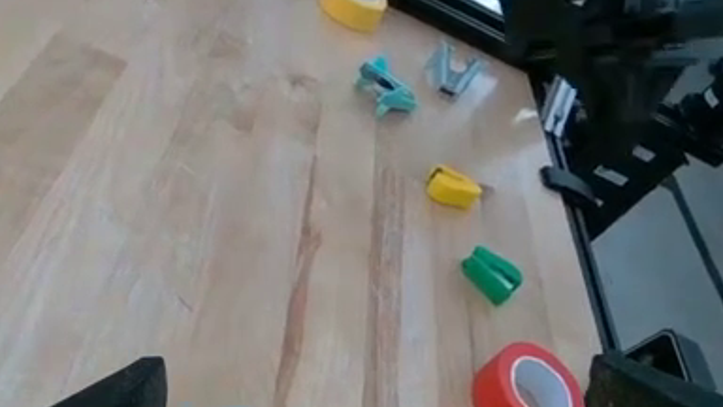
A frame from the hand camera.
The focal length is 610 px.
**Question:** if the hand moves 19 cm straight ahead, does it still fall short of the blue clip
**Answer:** yep

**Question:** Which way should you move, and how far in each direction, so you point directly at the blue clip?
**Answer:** 5.4 cm to the right and 1.9 cm up

